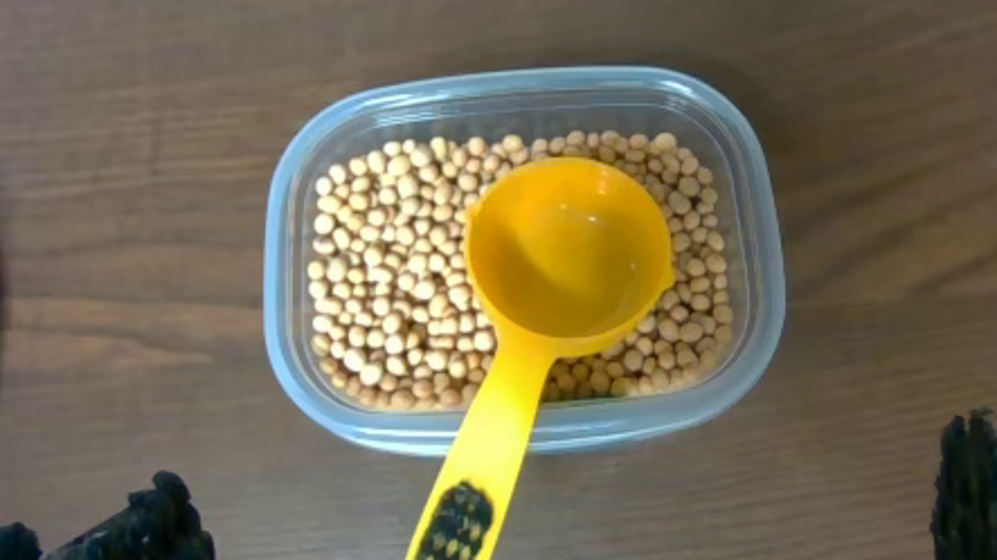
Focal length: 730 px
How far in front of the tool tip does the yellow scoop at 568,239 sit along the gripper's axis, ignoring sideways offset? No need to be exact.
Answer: 6 in.
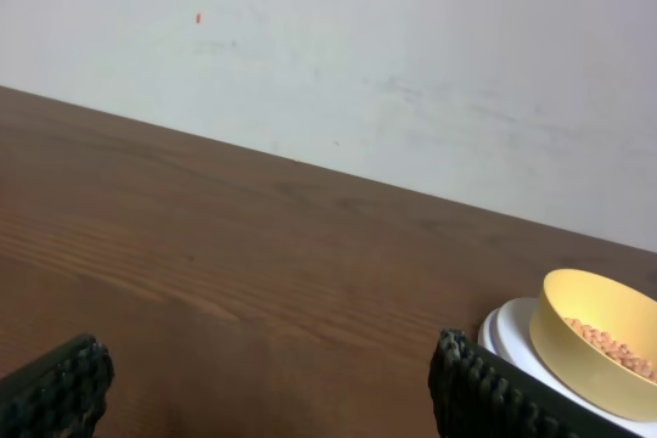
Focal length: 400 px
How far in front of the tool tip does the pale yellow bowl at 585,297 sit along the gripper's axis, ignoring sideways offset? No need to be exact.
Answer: 8 in.
